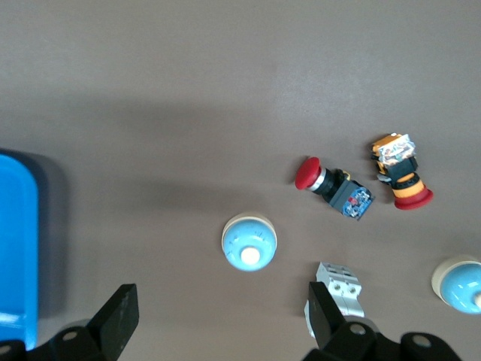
in-plane offset from the tool axis to the red button seen at 308,174: 7.9 cm right, 5.1 cm up
the red button seen at 308,174 ahead of fingertips along the gripper's axis: 13.7 cm
